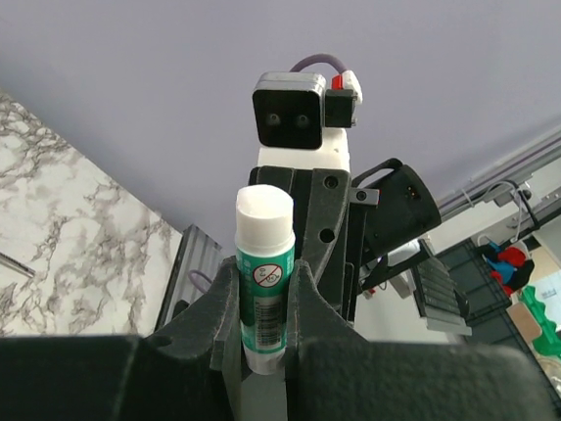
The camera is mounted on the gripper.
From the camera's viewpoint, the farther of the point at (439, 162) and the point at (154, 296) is the point at (439, 162).
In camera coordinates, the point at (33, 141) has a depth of sixty-three centimetres.
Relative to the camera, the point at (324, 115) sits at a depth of twenty-four centimetres.
